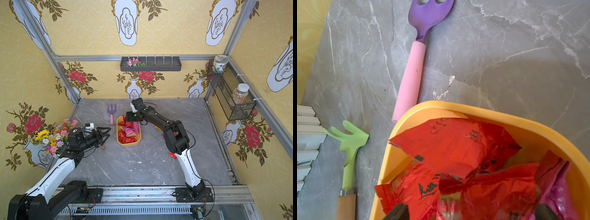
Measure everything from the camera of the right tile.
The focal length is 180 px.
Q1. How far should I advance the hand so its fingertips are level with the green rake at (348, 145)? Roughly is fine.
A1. 17 centimetres along the approach axis.

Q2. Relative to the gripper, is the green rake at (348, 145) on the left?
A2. Yes

